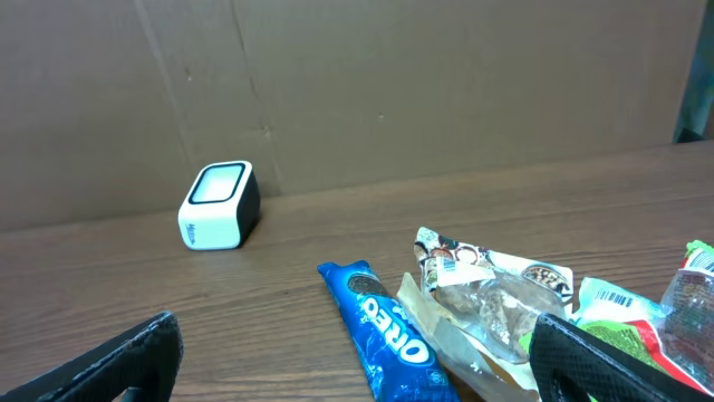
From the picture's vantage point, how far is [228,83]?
1.891 feet

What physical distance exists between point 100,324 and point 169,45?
40.7 centimetres

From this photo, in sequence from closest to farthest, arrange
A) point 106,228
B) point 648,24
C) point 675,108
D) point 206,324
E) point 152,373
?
point 152,373 < point 206,324 < point 648,24 < point 675,108 < point 106,228

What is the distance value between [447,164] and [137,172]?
550 mm

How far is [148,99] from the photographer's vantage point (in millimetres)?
591

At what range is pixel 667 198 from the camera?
45.2 centimetres

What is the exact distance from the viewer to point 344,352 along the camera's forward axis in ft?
1.039

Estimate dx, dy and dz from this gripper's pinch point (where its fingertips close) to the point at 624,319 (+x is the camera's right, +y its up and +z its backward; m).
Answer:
(0.191, -0.050, -0.158)

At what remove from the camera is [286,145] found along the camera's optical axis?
616 millimetres

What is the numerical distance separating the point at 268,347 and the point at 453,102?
1.471 feet

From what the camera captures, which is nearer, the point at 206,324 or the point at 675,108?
the point at 206,324

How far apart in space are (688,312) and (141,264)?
1.914 ft

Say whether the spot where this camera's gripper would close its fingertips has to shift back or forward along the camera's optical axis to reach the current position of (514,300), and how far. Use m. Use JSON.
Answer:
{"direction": "forward", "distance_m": 0.198}

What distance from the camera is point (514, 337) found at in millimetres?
278

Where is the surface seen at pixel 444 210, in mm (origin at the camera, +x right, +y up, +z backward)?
(129, -16, -513)

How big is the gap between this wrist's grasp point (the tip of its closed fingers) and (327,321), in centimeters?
27.3

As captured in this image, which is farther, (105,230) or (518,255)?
(105,230)

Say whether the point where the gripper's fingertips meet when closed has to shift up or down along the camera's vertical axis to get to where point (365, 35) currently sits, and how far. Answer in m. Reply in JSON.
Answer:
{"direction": "up", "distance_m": 0.280}

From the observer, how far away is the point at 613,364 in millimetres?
66

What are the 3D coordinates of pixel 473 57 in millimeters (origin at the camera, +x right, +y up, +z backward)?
(182, 216, -549)

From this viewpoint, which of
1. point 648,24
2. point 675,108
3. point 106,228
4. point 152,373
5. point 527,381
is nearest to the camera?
point 152,373

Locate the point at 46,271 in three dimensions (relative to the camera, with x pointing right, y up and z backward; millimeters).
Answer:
(-456, -108, -531)

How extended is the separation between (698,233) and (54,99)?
0.916 meters

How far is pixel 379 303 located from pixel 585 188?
1.222ft

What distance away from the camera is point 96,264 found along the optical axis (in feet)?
1.733

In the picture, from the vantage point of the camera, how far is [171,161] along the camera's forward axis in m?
0.635

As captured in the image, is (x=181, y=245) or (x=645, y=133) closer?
(x=181, y=245)
